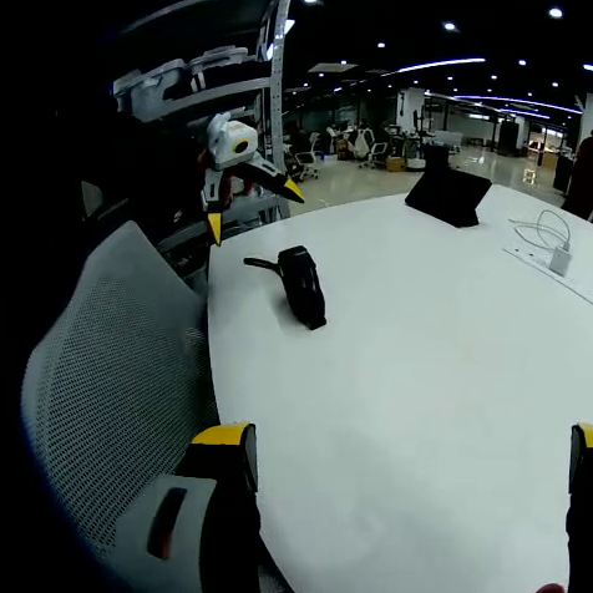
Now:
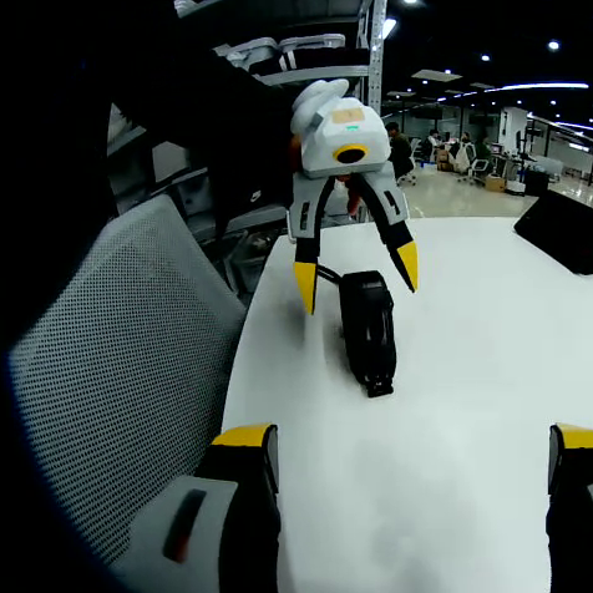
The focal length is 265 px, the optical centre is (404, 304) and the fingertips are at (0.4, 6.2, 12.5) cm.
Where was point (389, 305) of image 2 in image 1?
[313, 264]
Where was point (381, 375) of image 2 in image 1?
[316, 312]
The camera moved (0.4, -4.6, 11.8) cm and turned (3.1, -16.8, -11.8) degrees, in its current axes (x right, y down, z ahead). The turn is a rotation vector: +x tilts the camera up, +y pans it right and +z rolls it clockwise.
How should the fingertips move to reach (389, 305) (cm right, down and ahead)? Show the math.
In image 1: (313, 264)
Lens distortion: too large to triangulate
Depth ≈ 22.8 cm
Right of the camera = (x - centre x) * depth / focal length = (389 - 404) * 22.8 / 265 = -1.3 cm
Down from the camera = (y - centre y) * depth / focal length = (305 - 304) * 22.8 / 265 = 0.1 cm
From the fingertips = (right, down, depth) - fingertips = (-1.3, 0.1, 22.8) - (0.4, 6.2, 12.5) = (-1.7, -6.1, 10.3) cm
Between the fingers? no
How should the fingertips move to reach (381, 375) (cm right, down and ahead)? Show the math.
In image 1: (316, 312)
Lens distortion: small
Without the rotation = (316, 312) rotated by (-3.1, 16.8, 11.8) degrees = (395, 316)
Disparity in y = 316 - 375 = -59 px
Pixels from centre = 316 - 304 = 12 px
Depth = (focal length * move down - pixels from centre * move ahead) / disparity = (265 * (-4.6) - 12 * 11.8) / (-59) = (-1219 - 141.6) / (-59) = -1360.6 / (-59) = 23.1 cm
Right of the camera ≈ -2.1 cm
Down from the camera ≈ 6.4 cm
From the fingertips = (right, down, depth) - fingertips = (-2.1, 6.4, 23.1) - (0.4, 6.2, 12.5) = (-2.5, 0.2, 10.6) cm
Between the fingers? no
